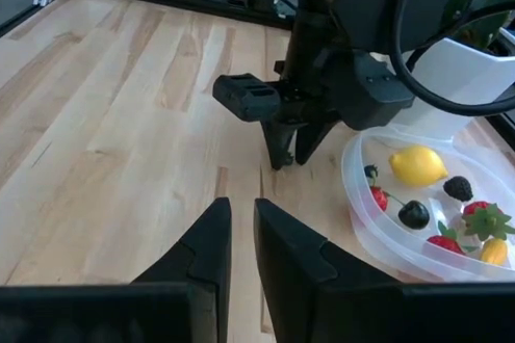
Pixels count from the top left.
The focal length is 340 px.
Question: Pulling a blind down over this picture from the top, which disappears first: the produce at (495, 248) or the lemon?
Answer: the lemon

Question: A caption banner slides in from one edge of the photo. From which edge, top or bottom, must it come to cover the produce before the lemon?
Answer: bottom

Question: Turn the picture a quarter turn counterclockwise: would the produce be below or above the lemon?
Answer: above

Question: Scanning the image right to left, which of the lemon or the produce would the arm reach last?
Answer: the lemon

